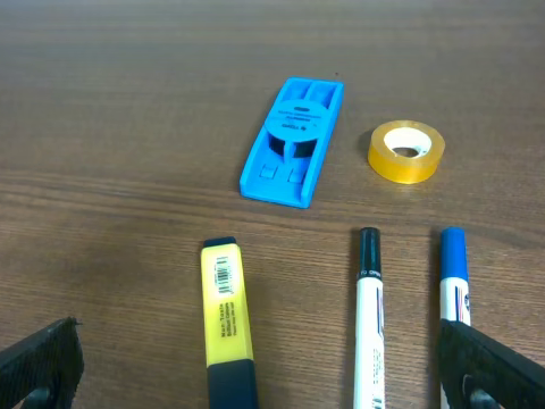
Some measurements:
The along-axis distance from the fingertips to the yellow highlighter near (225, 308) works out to 9 cm.
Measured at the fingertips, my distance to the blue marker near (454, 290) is 16 cm.
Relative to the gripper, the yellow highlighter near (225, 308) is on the left.
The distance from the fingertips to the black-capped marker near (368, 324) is 13 cm.
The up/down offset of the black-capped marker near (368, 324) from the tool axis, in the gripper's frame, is 7 cm down.
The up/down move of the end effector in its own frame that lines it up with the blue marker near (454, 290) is 6 cm down.
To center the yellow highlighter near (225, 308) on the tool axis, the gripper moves 2 cm left and 7 cm down.
